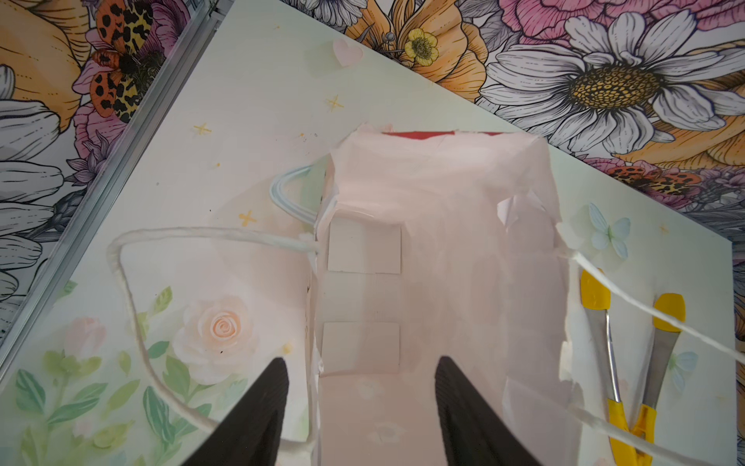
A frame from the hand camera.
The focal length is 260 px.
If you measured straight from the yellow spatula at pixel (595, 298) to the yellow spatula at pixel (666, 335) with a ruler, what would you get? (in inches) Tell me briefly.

Just about 7.0 inches.

